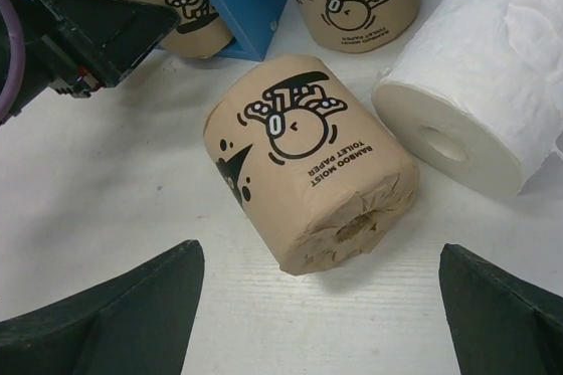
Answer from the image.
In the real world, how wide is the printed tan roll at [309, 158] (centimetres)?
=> It measures about 10.0 centimetres.
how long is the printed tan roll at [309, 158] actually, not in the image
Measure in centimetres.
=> I make the printed tan roll at [309, 158] about 14.9 centimetres.
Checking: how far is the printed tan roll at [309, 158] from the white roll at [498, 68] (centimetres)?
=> I'd say 11.0 centimetres.
